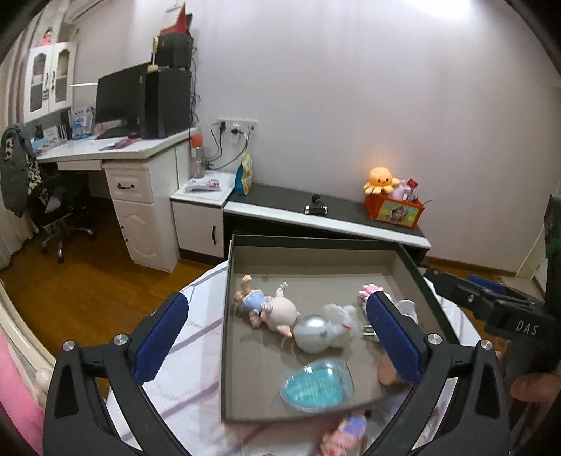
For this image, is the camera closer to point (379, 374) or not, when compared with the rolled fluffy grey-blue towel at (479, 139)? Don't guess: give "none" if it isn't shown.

none

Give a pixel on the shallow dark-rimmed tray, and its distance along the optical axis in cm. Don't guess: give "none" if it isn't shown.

(315, 242), 31.3 centimeters

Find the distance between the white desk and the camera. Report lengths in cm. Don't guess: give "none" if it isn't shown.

76.4 centimeters

